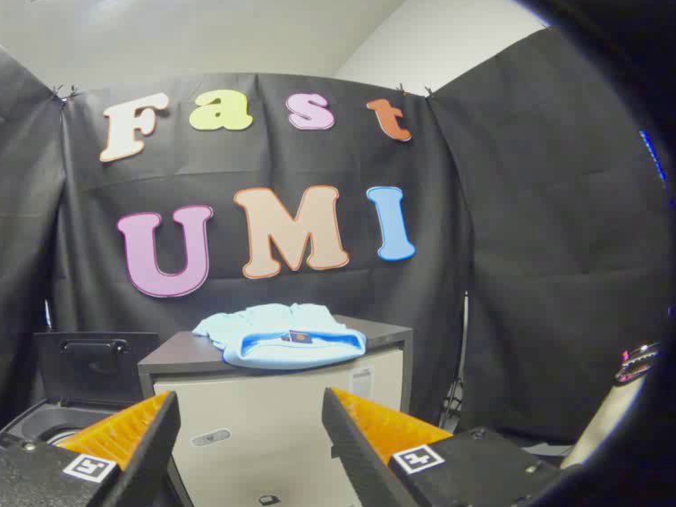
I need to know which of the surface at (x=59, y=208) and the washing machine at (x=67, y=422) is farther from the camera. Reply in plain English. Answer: Given the surface at (x=59, y=208) and the washing machine at (x=67, y=422), the farther one from the lens is the surface at (x=59, y=208).
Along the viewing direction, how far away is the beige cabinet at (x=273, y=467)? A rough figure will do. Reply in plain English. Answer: In camera coordinates, the beige cabinet at (x=273, y=467) has a depth of 32cm.
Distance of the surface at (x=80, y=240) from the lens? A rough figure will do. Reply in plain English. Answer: From the lens, the surface at (x=80, y=240) is about 65cm away.
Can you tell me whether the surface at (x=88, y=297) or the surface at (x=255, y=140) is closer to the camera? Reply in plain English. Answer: Looking at the surface at (x=88, y=297) and the surface at (x=255, y=140), what sits nearer the lens is the surface at (x=88, y=297).
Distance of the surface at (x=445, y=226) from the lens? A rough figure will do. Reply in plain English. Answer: The distance from the camera to the surface at (x=445, y=226) comes out to 112cm.
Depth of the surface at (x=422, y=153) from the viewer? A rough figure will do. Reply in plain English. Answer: From the lens, the surface at (x=422, y=153) is about 118cm away.
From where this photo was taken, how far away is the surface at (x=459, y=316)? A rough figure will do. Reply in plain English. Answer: The depth of the surface at (x=459, y=316) is 114cm.
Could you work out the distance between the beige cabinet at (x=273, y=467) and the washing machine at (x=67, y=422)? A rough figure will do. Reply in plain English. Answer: As the crow flies, the beige cabinet at (x=273, y=467) to the washing machine at (x=67, y=422) is 50cm.
